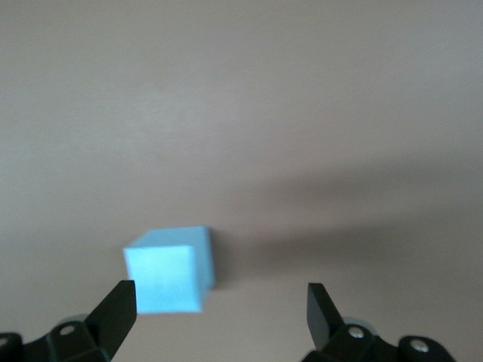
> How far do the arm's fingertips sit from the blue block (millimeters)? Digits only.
94
